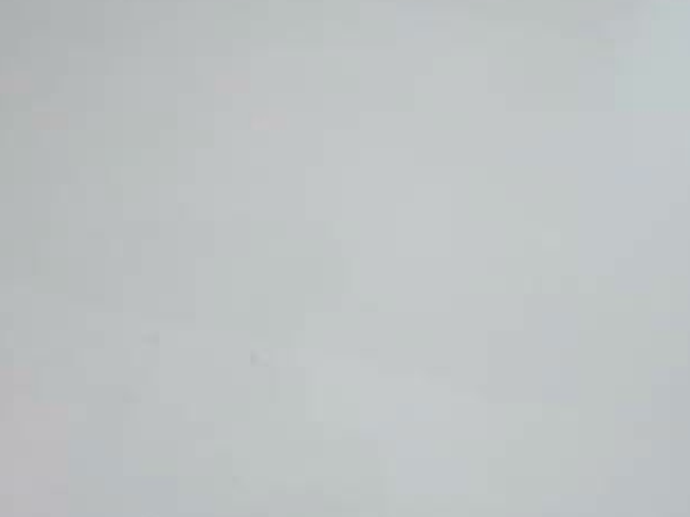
Query: How distant is the point at [258, 185] from the point at [636, 483]? Answer in inches.
Result: ~6.7in
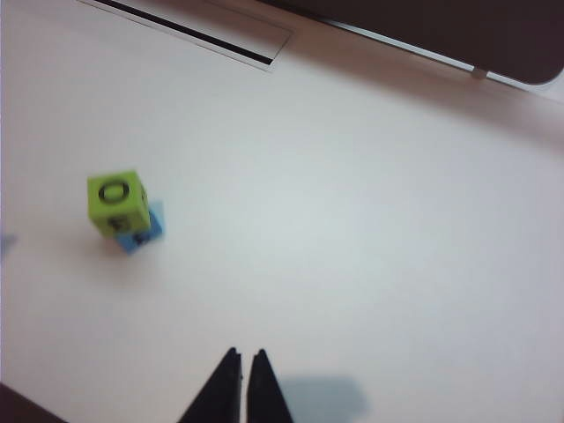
Query: How distant is the point at [140, 89] from the point at [438, 247]? Answer in inches.
Result: ~19.3in
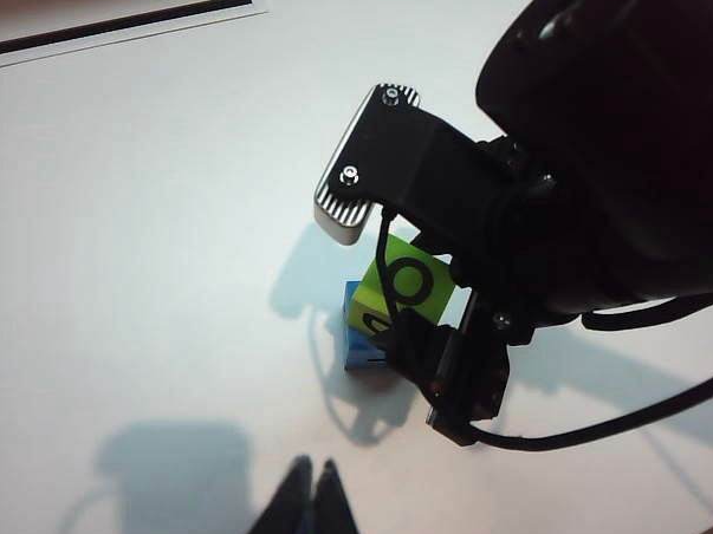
Query: How distant is the point at [578, 149] from the point at [247, 365]? Answer in inches.
Result: ~11.7in
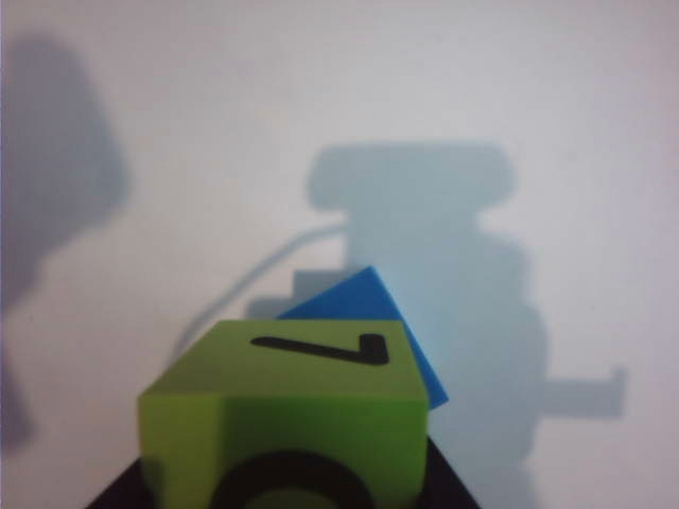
Query: How distant is the point at [475, 250] from the point at [530, 169]? Answer in inches.
Result: ~1.6in
